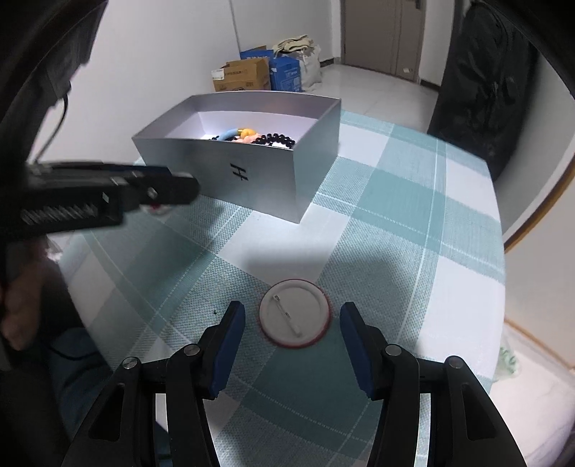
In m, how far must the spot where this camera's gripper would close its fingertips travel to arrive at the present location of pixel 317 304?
0.015

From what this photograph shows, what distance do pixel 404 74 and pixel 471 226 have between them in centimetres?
239.5

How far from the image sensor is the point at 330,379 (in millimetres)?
109

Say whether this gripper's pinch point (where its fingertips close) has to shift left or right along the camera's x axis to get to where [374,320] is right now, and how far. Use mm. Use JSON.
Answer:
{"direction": "right", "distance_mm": 48}

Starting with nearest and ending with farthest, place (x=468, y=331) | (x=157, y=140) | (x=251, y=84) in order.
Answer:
1. (x=468, y=331)
2. (x=157, y=140)
3. (x=251, y=84)

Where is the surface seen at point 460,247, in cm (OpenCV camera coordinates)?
(13.6, -0.1, 14.4)

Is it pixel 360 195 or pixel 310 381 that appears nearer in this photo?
pixel 310 381

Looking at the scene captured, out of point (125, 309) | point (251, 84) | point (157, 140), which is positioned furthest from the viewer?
point (251, 84)

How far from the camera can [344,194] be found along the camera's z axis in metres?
0.181

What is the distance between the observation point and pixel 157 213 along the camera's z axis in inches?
7.35

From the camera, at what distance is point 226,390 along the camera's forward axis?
0.354ft

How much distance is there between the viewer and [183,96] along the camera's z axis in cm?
82.6

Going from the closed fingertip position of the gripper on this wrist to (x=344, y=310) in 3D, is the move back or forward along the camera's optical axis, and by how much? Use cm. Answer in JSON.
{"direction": "back", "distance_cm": 2.3}

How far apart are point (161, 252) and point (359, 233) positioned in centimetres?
16.1

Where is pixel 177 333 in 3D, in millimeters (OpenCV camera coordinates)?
(-78, 57, 127)

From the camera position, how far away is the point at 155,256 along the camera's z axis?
161mm

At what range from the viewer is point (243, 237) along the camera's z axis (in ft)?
0.540

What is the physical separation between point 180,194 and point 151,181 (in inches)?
1.09

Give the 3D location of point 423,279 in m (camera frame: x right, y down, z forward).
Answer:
(0.091, 0.021, 0.135)

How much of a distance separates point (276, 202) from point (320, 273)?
61mm

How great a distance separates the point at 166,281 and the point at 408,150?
10.94 inches

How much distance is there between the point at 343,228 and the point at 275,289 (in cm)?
6.7

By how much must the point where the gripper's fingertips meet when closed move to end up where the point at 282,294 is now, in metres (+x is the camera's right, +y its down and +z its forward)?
(-0.008, -0.008, 0.010)

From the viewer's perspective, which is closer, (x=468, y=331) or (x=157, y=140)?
(x=468, y=331)

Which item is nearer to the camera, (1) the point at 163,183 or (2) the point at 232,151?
(1) the point at 163,183

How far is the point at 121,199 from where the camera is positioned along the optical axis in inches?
2.64

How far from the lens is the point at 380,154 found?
21.1 cm
